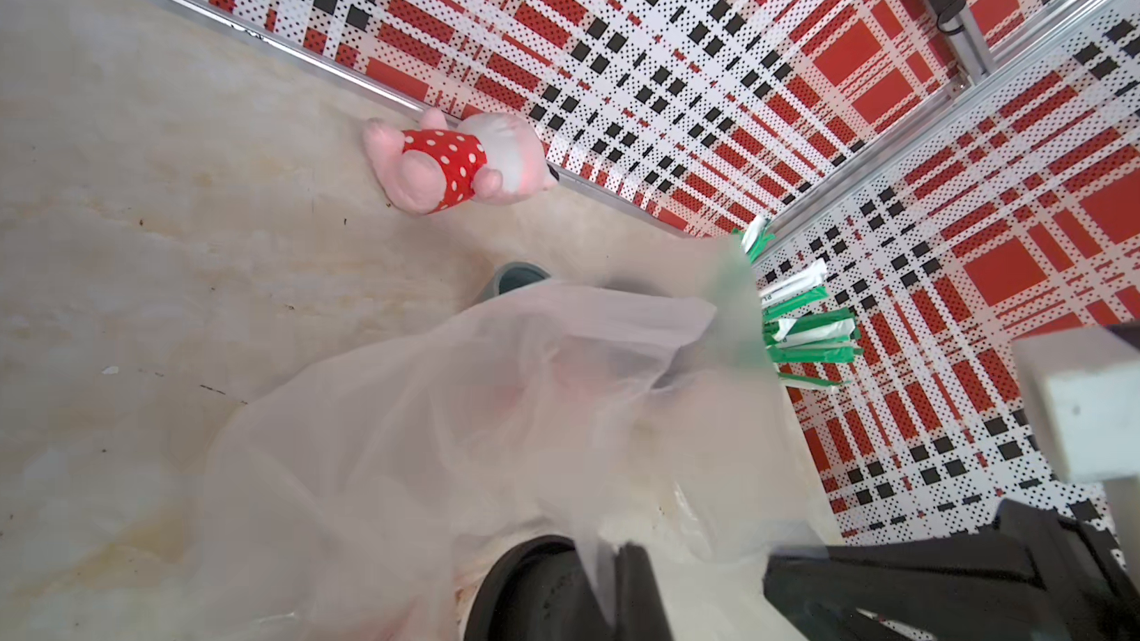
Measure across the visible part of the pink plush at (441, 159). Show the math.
True size ≈ 16.6 cm
Opposite edges: (373, 167), (542, 148)
Size in the image = √((542 − 373)² + (167 − 148)²) = 170 px
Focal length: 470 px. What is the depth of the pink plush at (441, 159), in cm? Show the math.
Distance from the camera = focal length × true size / size in the image = 470 × 16.6 / 170 = 45.9 cm
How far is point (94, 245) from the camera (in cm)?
29.1
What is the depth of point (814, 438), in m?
0.798
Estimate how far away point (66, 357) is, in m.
0.260
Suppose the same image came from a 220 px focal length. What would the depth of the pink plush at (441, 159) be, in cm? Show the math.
Distance from the camera = focal length × true size / size in the image = 220 × 16.6 / 170 = 21.5 cm
